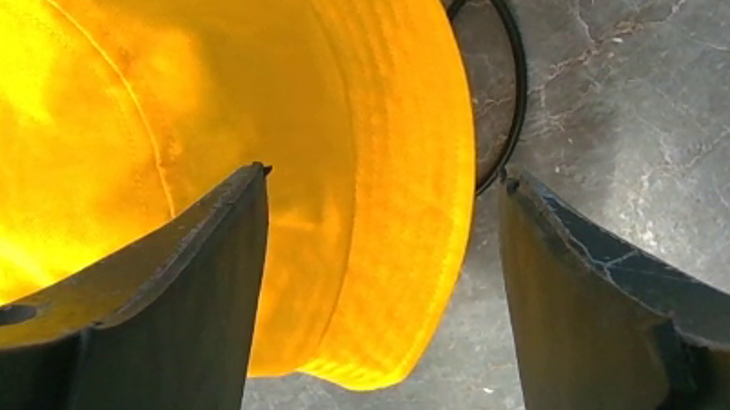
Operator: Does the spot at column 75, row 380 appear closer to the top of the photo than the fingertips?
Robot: No.
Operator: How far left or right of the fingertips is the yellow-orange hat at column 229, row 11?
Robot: Left 48 millimetres.
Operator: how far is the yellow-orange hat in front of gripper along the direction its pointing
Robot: Approximately 84 millimetres.
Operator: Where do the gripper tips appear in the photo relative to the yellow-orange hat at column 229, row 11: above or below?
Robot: Below.
